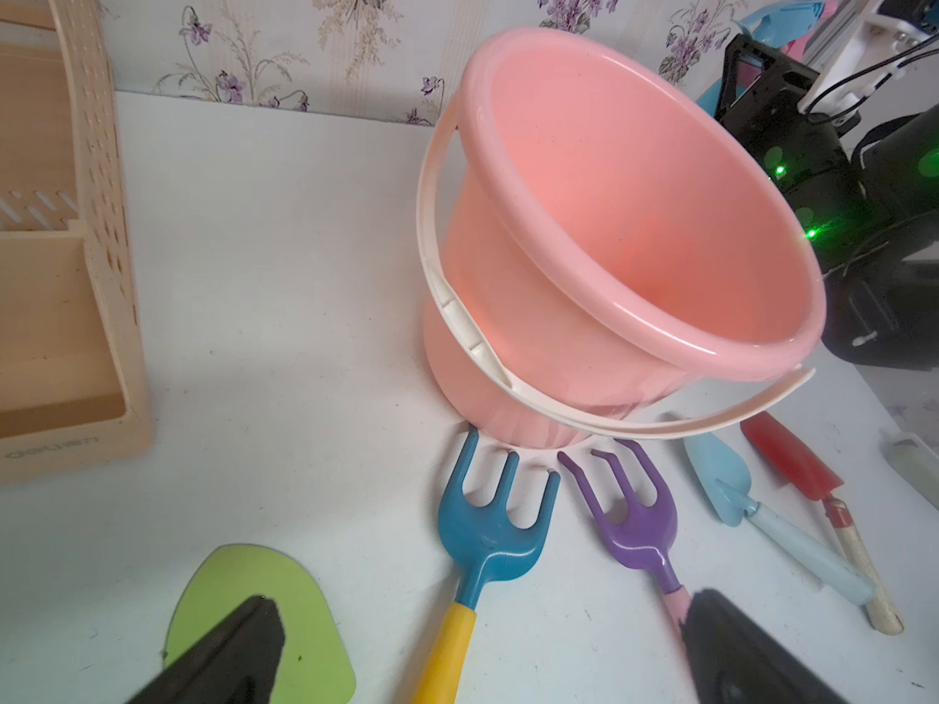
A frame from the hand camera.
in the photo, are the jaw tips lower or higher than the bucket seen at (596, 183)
The jaw tips are lower in the photo.

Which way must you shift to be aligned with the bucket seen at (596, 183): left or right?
Measured against the claw, the bucket seen at (596, 183) lies right.

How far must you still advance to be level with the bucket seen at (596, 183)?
The bucket seen at (596, 183) lies ahead of the gripper tips, along the gripper axis, by 27.8 cm.

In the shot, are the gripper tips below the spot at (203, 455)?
Yes.

